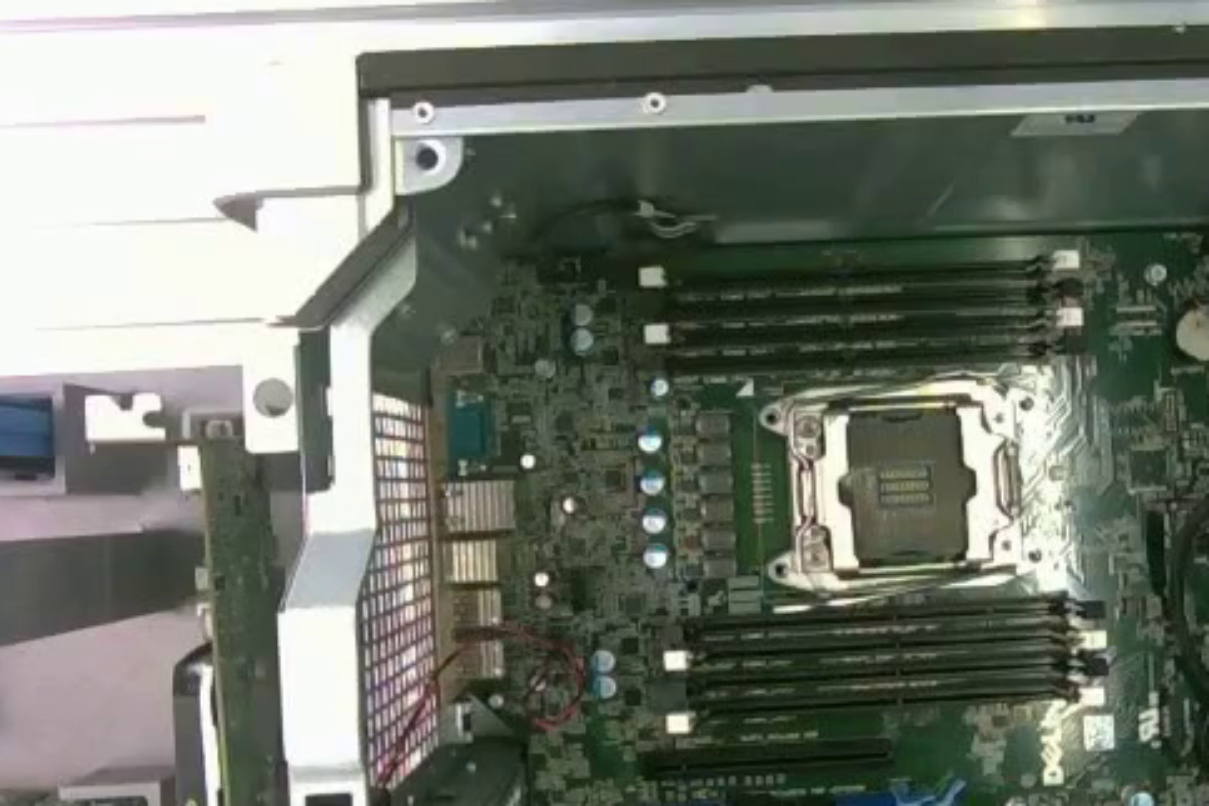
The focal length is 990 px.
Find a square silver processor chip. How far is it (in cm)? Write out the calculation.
Pixel: (904, 474)
Opposite edges: (792, 491), (1019, 477)
Apparent size = sqrt((1019 - 792)^2 + (491 - 477)^2) = 227 px
Actual size ≈ 8.4 cm
Distance = focal length * actual size / apparent size = 990 * 8.4 / 227 = 36.6 cm
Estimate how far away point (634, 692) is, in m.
0.36
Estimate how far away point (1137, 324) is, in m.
0.37
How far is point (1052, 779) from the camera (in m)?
0.36
